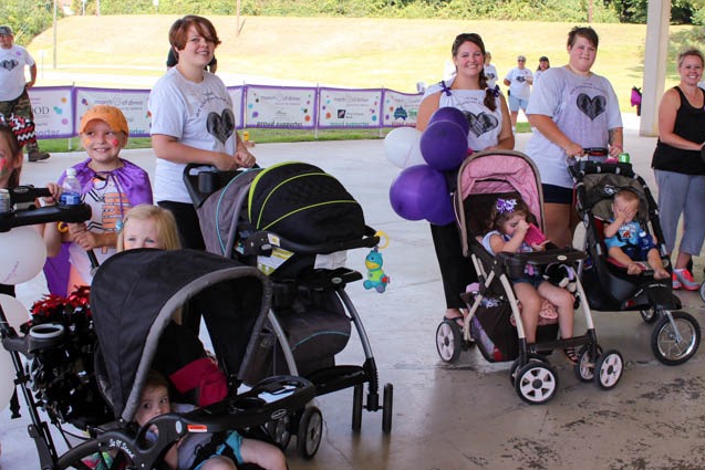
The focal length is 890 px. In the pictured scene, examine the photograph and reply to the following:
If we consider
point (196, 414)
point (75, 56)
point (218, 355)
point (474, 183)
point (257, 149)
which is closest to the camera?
point (196, 414)

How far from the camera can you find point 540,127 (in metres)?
4.81

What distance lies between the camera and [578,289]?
13.3 ft

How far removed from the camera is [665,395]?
13.3ft

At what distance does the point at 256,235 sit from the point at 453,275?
5.28 ft

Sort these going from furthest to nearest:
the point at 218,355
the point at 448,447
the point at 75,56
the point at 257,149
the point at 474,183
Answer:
the point at 75,56, the point at 257,149, the point at 474,183, the point at 448,447, the point at 218,355

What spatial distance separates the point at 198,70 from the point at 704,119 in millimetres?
3364

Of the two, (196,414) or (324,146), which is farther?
(324,146)

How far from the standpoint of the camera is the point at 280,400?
2479mm

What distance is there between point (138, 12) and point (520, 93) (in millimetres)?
34473

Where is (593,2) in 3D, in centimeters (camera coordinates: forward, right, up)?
(3650, 1016, 979)

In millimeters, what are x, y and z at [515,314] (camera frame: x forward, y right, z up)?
(3886, 715, -350)

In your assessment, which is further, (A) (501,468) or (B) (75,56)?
(B) (75,56)

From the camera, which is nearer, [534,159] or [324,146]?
[534,159]

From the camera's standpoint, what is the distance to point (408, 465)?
3.33m

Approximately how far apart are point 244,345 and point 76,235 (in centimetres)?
85

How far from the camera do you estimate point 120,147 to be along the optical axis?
11.6 ft

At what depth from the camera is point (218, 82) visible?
3.87 meters

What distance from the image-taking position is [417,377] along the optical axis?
4205 millimetres

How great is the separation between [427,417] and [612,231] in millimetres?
1438

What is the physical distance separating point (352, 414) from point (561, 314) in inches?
42.4

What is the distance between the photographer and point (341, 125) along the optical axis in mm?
14555

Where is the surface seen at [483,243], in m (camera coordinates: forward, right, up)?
(4.12, 0.61, -0.04)
